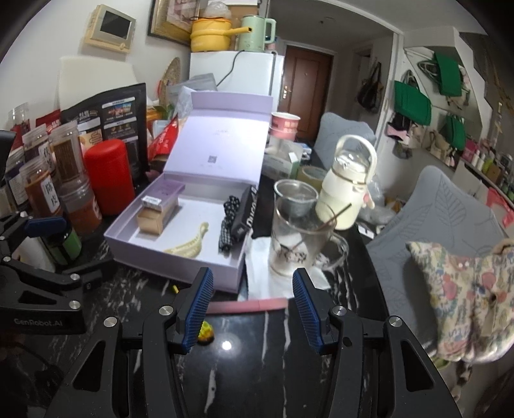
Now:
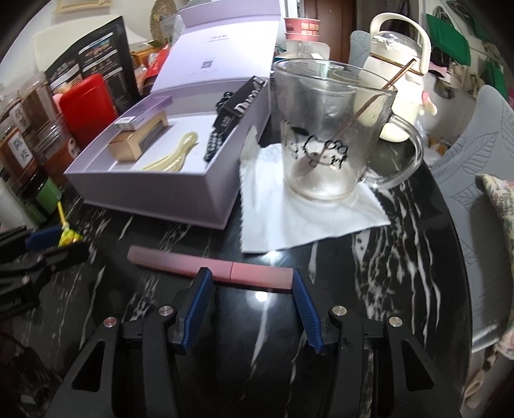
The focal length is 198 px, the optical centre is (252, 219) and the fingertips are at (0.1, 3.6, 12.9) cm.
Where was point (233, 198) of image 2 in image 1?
[240, 276]
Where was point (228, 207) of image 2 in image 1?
[238, 281]
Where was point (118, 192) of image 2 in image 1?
[152, 262]
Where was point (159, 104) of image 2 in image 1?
[177, 191]
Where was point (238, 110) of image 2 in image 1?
[248, 224]
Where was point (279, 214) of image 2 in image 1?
[267, 285]
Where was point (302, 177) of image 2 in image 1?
[280, 264]
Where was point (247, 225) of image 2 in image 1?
[251, 291]
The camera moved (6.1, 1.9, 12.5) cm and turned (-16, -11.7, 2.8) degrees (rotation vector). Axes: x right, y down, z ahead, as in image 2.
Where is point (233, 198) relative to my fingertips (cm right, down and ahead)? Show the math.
Same point in image 1: (240, 276)
Lens distortion: small
Corrected for the turn = (240, 276) rotated by (16, 11.7, -2.8) degrees = (282, 219)
Disparity in x = 282 - 233 = 49 px
Pixels from centre = 282 - 252 = 30 px
Depth = (focal length · move right - pixels from centre · move ahead) / disparity = (198 · 6.1 - 30 · 12.5) / 49 = (1207.8 - 375) / 49 = 832.8 / 49 = 17.0 cm
Right of the camera = (x - centre x) · depth / focal length = (233 - 252) · 17.0 / 198 = -1.6 cm
Down from the camera = (y - centre y) · depth / focal length = (198 - 219) · 17.0 / 198 = -1.8 cm
Offset = (right, down, depth) - fingertips = (-1.6, -1.8, 17.0) - (0.1, 3.6, 12.9) = (-1.7, -5.4, 4.1) cm
Would the fingertips close on that exact spot? no
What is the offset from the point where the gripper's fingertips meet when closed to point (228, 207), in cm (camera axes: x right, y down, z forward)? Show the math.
Same point in image 1: (238, 281)
Lens distortion: small
Corrected for the turn = (238, 281) rotated by (16, 11.7, -2.8) degrees = (280, 223)
Disparity in x = 280 - 228 = 52 px
Pixels from centre = 280 - 252 = 28 px
Depth = (focal length · move right - pixels from centre · move ahead) / disparity = (198 · 6.1 - 28 · 12.5) / 52 = (1207.8 - 350) / 52 = 857.8 / 52 = 16.5 cm
Right of the camera = (x - centre x) · depth / focal length = (228 - 252) · 16.5 / 198 = -2.0 cm
Down from the camera = (y - centre y) · depth / focal length = (207 - 219) · 16.5 / 198 = -1.0 cm
Offset = (right, down, depth) - fingertips = (-2.0, -1.0, 16.5) - (0.1, 3.6, 12.9) = (-2.1, -4.6, 3.6) cm
Would the fingertips close on that exact spot? no
